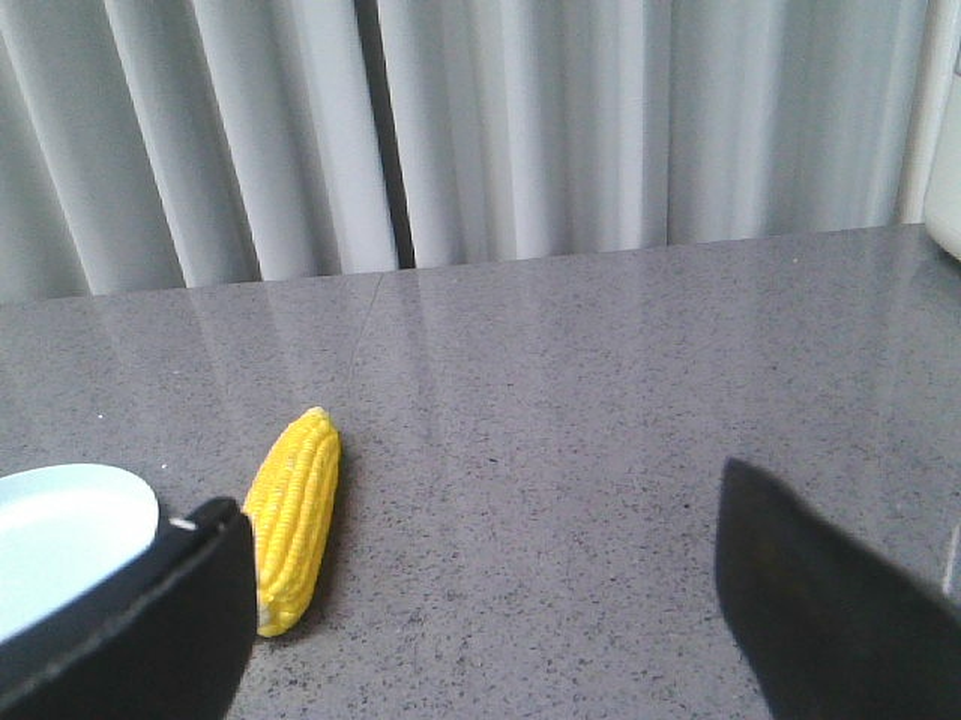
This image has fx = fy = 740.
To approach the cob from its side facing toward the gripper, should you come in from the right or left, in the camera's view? Right.
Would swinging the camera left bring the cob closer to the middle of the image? Yes.
